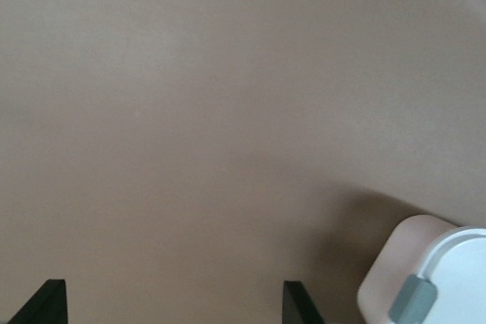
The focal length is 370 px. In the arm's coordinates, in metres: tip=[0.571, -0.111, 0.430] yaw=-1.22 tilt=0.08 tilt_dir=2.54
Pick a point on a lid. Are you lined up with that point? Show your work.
Lid: at (444, 310)
Where the gripper would land: (208, 164)
Error right in the picture ≈ 0.293 m
Error up in the picture ≈ -0.163 m
Picture right, in the arm's axes = (cos(yaw), sin(yaw)) = (cos(-1.22), sin(-1.22)) = (0.344, -0.939)
Picture up, in the arm's axes = (-sin(yaw), cos(yaw)) = (0.939, 0.344)
Move = error right · picture right + error up · picture up = 0.293 · (0.344, -0.939) + (-0.163) · (0.939, 0.344) = (-0.052, -0.331) m
Goal = tip + move = (0.571, -0.111) + (-0.052, -0.331) = (0.519, -0.442) m
Length of the move = √((-0.052)² + (-0.331)²) = 0.335 m
Lined up (within 0.02 m)? 0.335 ≥ 0.02, so no
